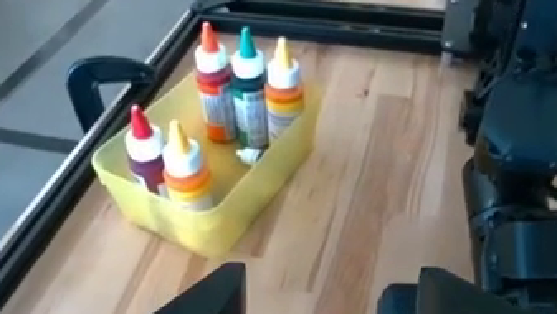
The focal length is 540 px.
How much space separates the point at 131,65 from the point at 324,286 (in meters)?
0.331

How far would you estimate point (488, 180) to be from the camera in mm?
362

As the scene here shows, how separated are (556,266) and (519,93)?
109 millimetres

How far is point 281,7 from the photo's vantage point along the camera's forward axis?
727 mm

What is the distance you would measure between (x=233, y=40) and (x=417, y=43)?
22.8cm

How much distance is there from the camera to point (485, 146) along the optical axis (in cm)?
33.4

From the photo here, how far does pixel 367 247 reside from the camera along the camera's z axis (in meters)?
0.440

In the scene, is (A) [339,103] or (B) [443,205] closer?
(B) [443,205]

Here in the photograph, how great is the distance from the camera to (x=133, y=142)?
405 millimetres

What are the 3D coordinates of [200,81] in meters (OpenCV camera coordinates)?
(-0.071, -0.068, 0.502)

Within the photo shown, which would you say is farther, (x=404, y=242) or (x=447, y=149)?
(x=447, y=149)

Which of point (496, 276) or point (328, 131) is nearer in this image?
point (496, 276)

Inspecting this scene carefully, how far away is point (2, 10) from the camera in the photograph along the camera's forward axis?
276.6cm

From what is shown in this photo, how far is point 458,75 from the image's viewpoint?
0.618m

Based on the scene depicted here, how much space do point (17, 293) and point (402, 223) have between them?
0.322m

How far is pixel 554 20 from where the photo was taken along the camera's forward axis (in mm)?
337

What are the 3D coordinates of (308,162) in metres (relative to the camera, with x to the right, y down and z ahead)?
(0.029, 0.006, 0.521)
